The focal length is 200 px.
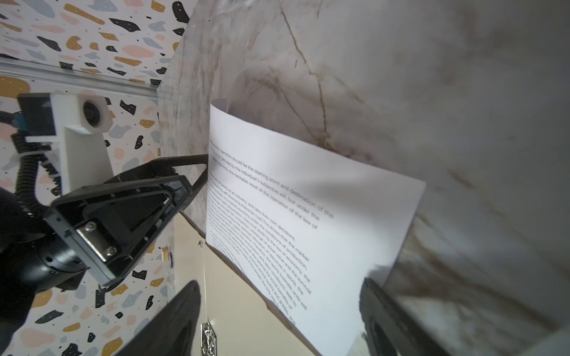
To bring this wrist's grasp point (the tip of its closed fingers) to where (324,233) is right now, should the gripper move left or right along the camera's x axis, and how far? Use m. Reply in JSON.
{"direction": "right", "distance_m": 0.026}

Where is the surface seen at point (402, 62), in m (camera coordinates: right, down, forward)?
(0.049, -0.043, 0.080)

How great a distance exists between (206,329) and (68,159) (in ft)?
0.877

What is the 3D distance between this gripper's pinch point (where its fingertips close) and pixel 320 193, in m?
0.052

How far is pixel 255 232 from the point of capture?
0.563 ft

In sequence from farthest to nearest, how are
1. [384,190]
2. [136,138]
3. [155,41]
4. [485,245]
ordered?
[136,138], [155,41], [384,190], [485,245]

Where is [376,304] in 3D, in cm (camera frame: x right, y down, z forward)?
(3.8, 4.8, 7.9)

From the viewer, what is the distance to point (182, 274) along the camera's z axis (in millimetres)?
429

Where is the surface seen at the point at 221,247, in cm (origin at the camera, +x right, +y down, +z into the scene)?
(-6.8, 7.7, 23.0)

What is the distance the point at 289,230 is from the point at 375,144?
0.077 meters

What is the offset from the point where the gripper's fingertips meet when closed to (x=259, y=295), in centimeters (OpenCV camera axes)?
(-1.8, 4.6, 7.8)

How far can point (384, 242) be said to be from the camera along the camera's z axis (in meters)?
0.088

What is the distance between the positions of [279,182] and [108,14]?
0.442 m

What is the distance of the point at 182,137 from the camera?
0.382 m

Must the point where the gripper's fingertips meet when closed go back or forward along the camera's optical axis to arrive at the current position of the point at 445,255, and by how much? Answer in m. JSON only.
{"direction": "back", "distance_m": 0.023}

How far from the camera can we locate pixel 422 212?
7.7 cm

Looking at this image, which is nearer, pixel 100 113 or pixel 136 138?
pixel 100 113

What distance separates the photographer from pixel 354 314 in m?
0.101

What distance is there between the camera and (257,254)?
0.560 feet

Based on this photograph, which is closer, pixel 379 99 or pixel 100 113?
pixel 379 99

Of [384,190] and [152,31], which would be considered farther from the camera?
[152,31]

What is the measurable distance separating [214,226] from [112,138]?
576mm

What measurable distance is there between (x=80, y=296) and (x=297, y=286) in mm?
780

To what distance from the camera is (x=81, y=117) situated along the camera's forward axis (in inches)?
6.34

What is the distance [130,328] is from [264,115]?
0.850 m

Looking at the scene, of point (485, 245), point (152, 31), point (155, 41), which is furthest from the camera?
point (155, 41)

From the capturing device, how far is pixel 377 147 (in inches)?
3.51
